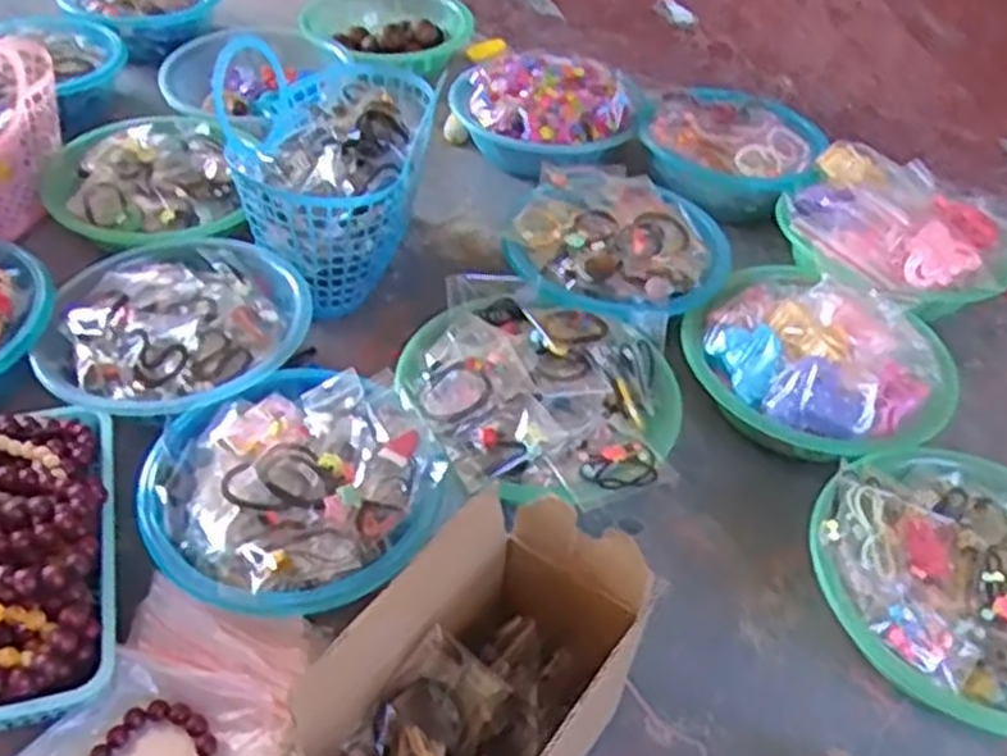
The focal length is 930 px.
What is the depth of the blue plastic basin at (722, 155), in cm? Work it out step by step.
Opposite edges: (640, 142), (829, 142)
Actual span ≈ 22.6 cm
Span in pixels = 829 - 640 = 189 px
Depth = focal length * actual span / span in pixels = 930 * 22.6 / 189 = 111.2 cm
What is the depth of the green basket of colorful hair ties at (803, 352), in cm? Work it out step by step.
Opposite edges: (681, 320), (953, 416)
Actual span ≈ 26.1 cm
Span in pixels = sqrt((953 - 681)^2 + (416 - 320)^2) = 288 px
Depth = focal length * actual span / span in pixels = 930 * 26.1 / 288 = 84.3 cm
